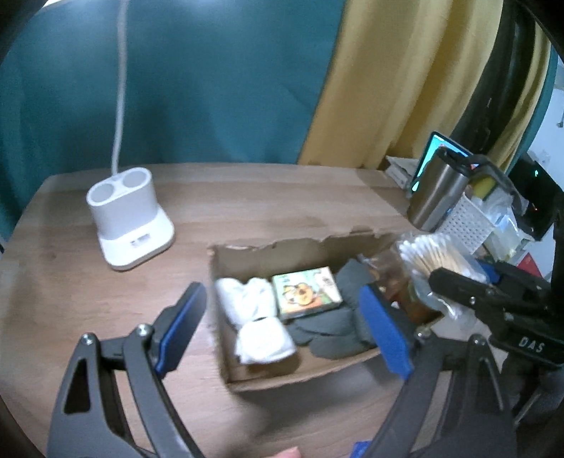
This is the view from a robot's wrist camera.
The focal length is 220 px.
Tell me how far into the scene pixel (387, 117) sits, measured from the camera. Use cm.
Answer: Around 39.1 centimeters.
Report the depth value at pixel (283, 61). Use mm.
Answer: I'd estimate 270 millimeters.
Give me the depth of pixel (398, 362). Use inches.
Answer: Roughly 2.5 inches.
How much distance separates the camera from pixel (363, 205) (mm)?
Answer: I'd estimate 396 millimeters.
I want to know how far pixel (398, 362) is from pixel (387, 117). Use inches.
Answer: Around 18.8 inches.
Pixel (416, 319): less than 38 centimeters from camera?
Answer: Yes.
